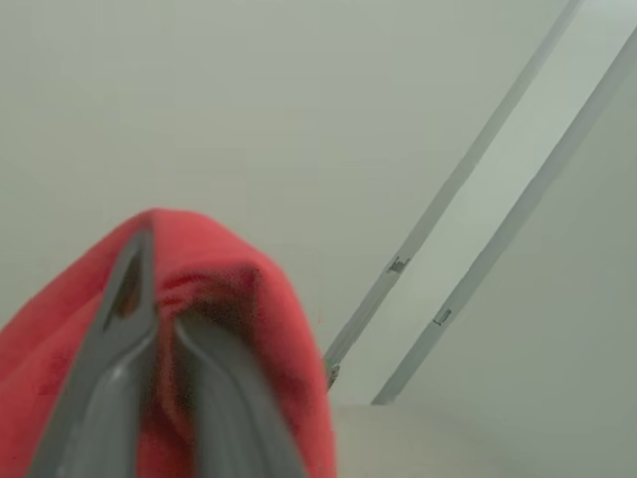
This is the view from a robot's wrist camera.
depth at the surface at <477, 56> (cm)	103.3
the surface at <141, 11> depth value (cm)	55.4
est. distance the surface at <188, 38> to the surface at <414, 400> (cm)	87.4
